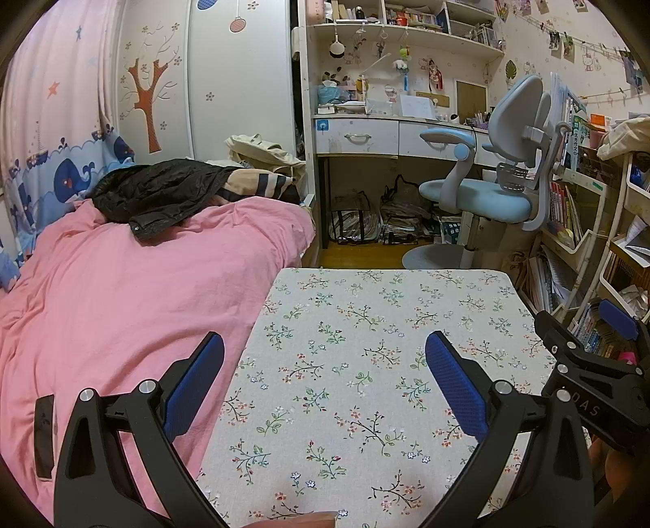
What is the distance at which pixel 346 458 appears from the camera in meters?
0.20

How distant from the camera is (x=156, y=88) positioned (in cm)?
92.8

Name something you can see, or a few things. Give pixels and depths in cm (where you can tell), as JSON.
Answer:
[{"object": "floral cloth", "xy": [365, 317], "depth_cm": 40.2}, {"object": "desk", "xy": [357, 138], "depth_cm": 110.8}, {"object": "black jacket", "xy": [153, 195], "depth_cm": 69.4}, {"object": "pink cover", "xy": [101, 304]}]

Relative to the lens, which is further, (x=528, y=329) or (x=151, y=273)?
(x=151, y=273)

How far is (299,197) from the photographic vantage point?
3.428 ft

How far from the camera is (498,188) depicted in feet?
2.18

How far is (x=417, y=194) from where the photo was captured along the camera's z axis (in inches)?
63.52

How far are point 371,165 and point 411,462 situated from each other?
171.0 centimetres

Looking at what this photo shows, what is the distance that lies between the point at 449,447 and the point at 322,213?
4.598 ft

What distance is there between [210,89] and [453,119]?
1.55 metres

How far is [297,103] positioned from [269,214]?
732 millimetres

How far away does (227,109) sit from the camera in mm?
1035

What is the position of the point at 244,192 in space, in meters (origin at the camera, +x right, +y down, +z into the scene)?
(-0.255, -0.231, 0.759)

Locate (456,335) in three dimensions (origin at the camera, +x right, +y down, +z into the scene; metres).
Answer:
(0.211, 0.113, 0.347)

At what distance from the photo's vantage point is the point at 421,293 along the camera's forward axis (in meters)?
0.45

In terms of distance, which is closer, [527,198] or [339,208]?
[527,198]

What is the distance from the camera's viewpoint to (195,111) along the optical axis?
1035 millimetres

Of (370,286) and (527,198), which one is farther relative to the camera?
(527,198)
